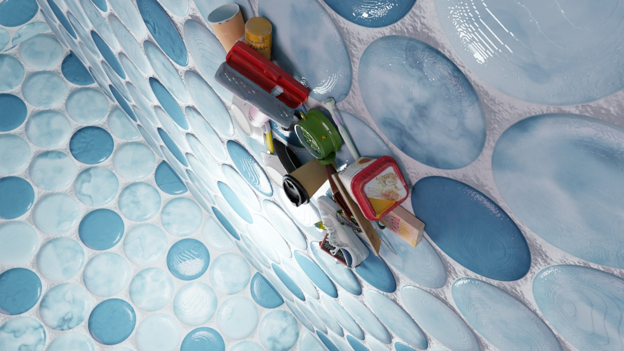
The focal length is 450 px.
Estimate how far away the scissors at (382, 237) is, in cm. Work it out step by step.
Edges: (379, 222), (392, 253)
True size across the view ~ 9.0 cm
Size in the image = sqrt((392 - 379)**2 + (253 - 222)**2) = 34 px
Depth = focal length * true size / size in the image = 450 * 9.0 / 34 = 119.1 cm
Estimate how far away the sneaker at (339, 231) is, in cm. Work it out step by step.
Edges: (316, 200), (360, 264)
True size across the view ~ 23.1 cm
Size in the image = sqrt((360 - 316)**2 + (264 - 200)**2) = 78 px
Depth = focal length * true size / size in the image = 450 * 23.1 / 78 = 133.3 cm
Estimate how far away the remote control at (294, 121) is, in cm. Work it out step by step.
Edges: (283, 130), (301, 115)
True size across the view ~ 6.0 cm
Size in the image = sqrt((301 - 283)**2 + (130 - 115)**2) = 23 px
Depth = focal length * true size / size in the image = 450 * 6.0 / 23 = 117.4 cm
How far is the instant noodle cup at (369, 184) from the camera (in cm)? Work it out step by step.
Edges: (358, 158), (394, 208)
True size across the view ~ 13.3 cm
Size in the image = sqrt((394 - 358)**2 + (208 - 158)**2) = 62 px
Depth = focal length * true size / size in the image = 450 * 13.3 / 62 = 96.5 cm
